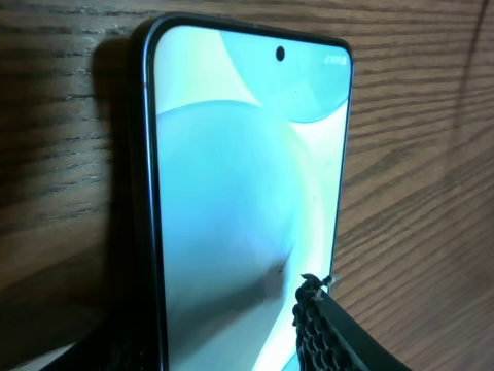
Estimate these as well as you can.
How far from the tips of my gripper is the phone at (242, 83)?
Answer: 6.1 cm.
